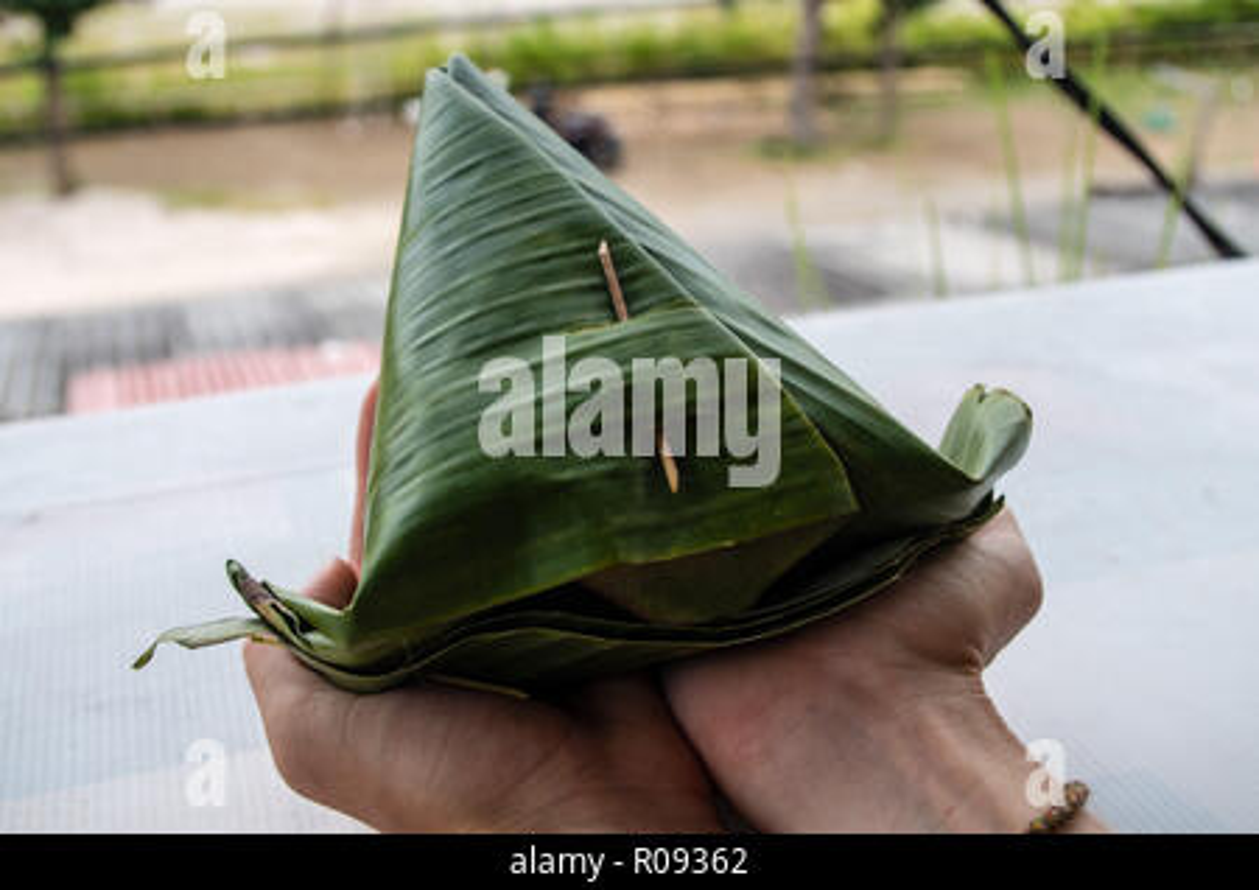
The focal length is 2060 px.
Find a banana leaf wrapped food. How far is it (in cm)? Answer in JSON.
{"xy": [608, 510], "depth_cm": 44.4}
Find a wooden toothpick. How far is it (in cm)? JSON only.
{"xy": [625, 317], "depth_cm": 47.2}
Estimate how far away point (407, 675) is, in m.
0.475
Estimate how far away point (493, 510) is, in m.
0.446
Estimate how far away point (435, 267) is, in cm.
49.5
